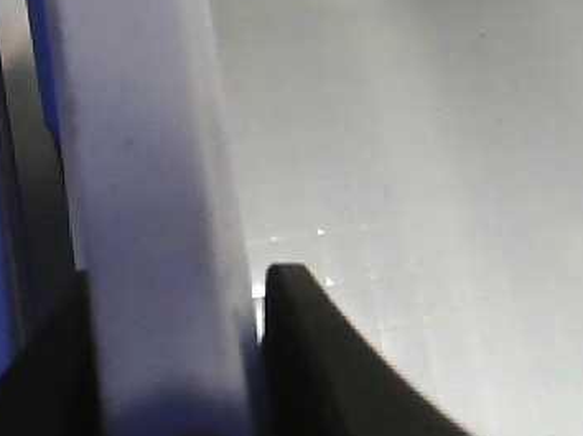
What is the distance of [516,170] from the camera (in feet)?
1.082

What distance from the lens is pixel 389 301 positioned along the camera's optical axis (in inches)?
12.09

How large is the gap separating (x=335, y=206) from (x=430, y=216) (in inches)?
1.46

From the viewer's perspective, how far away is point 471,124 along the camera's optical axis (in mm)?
328

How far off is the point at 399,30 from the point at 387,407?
10.22 inches

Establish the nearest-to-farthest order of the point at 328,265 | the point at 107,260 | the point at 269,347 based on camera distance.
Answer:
the point at 107,260 → the point at 269,347 → the point at 328,265

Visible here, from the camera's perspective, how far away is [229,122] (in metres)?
0.304

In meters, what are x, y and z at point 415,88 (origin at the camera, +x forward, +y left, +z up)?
(0.324, -0.049, 0.051)

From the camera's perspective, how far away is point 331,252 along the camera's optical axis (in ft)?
1.001

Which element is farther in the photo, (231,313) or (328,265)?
(328,265)

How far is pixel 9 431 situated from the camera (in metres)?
0.077

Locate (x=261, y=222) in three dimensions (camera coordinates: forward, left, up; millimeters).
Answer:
(300, 11, -2)

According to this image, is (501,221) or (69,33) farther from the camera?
(501,221)

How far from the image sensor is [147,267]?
0.283ft

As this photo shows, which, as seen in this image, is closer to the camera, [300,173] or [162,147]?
[162,147]

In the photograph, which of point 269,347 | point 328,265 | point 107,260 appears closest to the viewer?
point 107,260

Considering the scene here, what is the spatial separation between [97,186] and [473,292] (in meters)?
0.247

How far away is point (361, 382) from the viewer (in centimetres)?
9.0

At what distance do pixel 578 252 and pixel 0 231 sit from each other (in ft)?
0.725

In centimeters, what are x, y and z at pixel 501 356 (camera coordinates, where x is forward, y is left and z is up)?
(31.4, -7.4, -4.9)

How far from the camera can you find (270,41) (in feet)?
1.025

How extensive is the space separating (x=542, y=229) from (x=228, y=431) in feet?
0.866

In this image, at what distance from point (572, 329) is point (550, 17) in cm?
12.5
